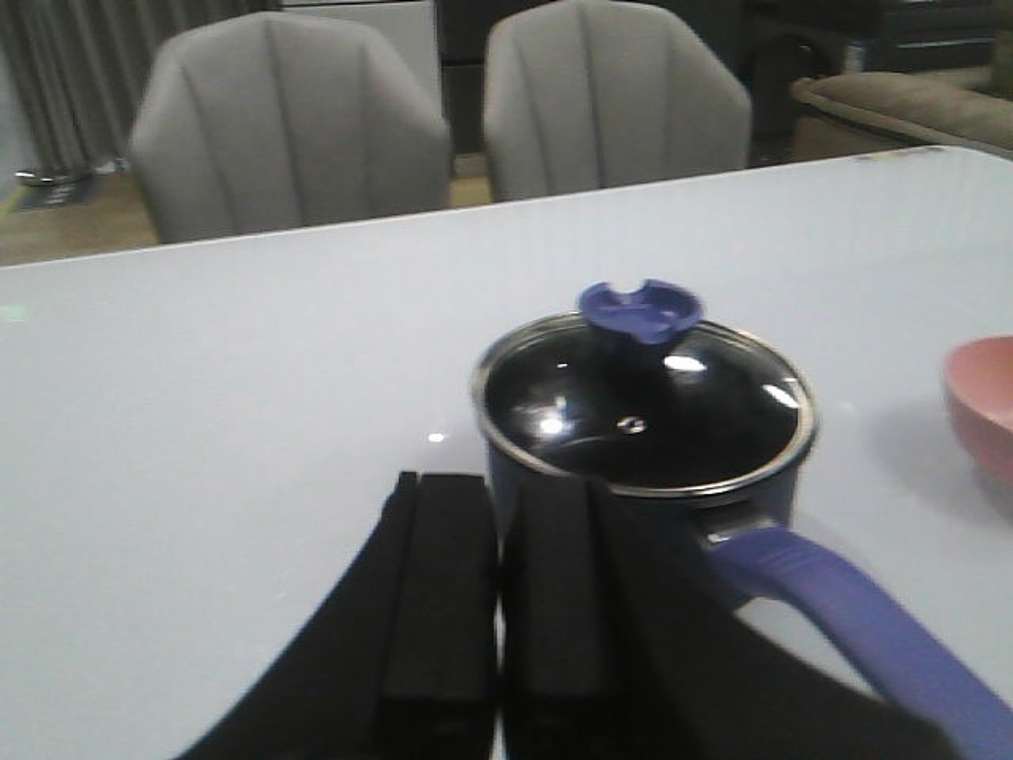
* **real length of the lid at (x=701, y=418):** 6.5 inches
* **nearest pick (the lid at (x=701, y=418), the pink bowl at (x=978, y=368)):** the lid
